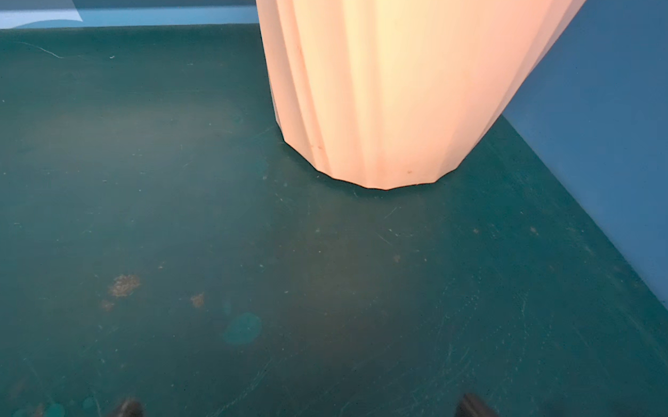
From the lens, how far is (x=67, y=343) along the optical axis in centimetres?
15.8

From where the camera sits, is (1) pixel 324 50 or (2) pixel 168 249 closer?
(1) pixel 324 50

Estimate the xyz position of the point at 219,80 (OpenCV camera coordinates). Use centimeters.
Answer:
(-10.7, -11.0, 32.4)

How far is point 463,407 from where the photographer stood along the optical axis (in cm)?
10.0

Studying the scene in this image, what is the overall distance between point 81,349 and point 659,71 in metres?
0.357

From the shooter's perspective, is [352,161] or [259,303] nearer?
[259,303]

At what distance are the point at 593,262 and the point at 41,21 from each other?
508mm

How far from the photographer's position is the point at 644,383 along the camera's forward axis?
7.89 inches

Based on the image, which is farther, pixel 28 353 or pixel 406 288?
pixel 406 288

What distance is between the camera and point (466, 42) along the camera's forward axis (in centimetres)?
16.1

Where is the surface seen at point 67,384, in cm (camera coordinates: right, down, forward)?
(-12.2, 7.5, 14.6)

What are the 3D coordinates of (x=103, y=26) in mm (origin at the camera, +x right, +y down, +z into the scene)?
(-244, -179, 356)

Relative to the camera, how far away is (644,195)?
25.4 cm

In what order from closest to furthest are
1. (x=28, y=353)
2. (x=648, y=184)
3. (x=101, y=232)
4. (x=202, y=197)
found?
(x=28, y=353) → (x=101, y=232) → (x=202, y=197) → (x=648, y=184)

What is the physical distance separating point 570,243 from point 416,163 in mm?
124

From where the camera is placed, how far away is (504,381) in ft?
0.612

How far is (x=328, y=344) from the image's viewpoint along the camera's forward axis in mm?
182

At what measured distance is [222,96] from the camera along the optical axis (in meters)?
0.310

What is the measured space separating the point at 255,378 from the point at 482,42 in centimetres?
17.2

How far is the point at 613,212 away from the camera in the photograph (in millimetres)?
269

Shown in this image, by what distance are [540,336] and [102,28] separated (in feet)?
1.489

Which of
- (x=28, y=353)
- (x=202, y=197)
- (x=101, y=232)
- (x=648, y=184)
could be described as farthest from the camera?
(x=648, y=184)

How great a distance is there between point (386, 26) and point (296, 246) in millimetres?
120
